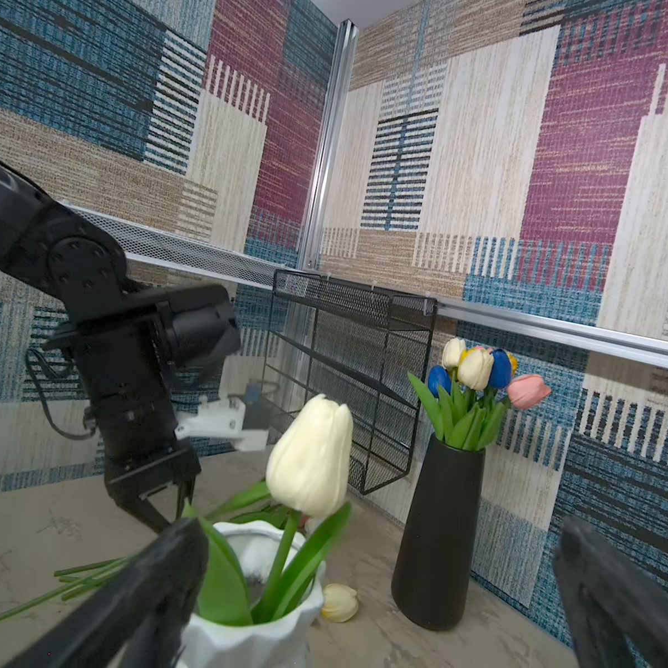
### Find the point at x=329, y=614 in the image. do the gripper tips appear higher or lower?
higher

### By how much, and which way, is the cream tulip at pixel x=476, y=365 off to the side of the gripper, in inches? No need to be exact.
4 to the right

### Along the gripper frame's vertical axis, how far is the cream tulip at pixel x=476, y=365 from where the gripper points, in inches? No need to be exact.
5 down

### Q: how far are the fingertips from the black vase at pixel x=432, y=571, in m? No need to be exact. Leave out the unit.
0.44

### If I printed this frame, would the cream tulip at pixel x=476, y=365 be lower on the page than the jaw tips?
no

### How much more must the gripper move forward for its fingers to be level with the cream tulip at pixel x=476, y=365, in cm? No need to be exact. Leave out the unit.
30

